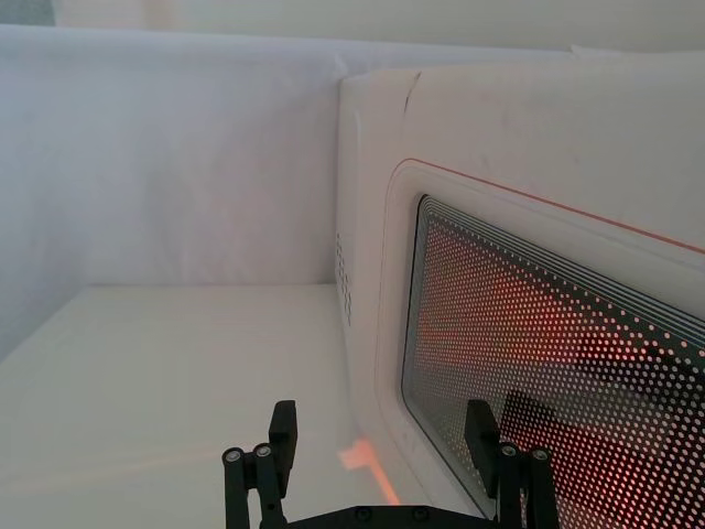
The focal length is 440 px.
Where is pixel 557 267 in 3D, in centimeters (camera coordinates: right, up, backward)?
(6.5, -0.1, -14.0)

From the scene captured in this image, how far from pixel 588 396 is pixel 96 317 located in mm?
493

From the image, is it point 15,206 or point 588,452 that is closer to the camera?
point 588,452

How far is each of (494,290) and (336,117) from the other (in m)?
0.385

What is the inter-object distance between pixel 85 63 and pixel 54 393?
0.335 metres

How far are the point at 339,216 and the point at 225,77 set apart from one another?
196 mm

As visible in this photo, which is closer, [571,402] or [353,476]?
[571,402]

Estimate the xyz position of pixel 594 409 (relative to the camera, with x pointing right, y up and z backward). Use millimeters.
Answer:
(72, -44, -131)

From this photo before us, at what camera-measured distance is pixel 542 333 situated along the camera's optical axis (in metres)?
0.149

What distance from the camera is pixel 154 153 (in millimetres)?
498

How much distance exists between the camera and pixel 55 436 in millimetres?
322

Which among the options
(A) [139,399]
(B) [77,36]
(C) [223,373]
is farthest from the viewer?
(B) [77,36]

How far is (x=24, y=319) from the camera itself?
21.55 inches

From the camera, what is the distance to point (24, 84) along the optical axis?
1.495 feet

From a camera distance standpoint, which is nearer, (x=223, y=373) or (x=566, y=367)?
(x=566, y=367)

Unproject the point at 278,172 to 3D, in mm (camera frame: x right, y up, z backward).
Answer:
(-93, 111, -523)

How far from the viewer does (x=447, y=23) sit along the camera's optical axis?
1.917 ft

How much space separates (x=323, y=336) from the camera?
0.470m

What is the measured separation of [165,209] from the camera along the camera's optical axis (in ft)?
1.718

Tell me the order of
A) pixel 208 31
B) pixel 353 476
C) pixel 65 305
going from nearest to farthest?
pixel 353 476 → pixel 65 305 → pixel 208 31

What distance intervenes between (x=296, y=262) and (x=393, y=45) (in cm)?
28.3

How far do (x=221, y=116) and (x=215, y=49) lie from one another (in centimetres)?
6.9

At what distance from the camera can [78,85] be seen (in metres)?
0.462
